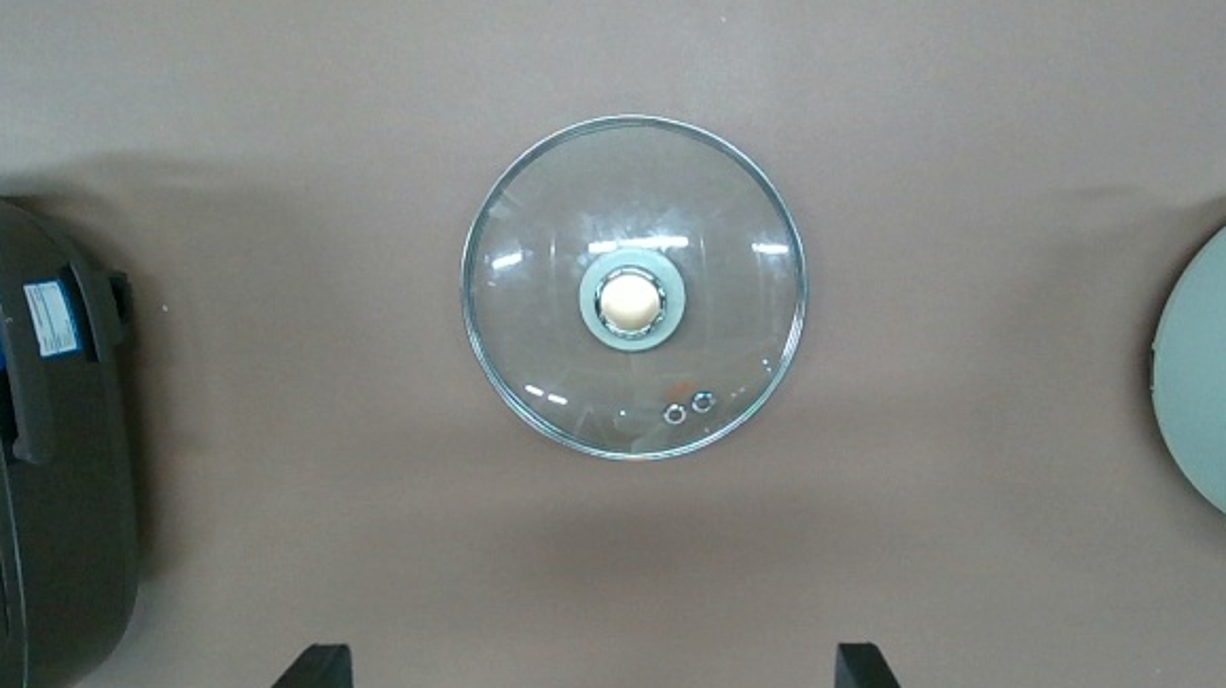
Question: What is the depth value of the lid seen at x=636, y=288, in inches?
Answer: 20.7 in

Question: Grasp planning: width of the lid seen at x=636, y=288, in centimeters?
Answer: 23.7 cm

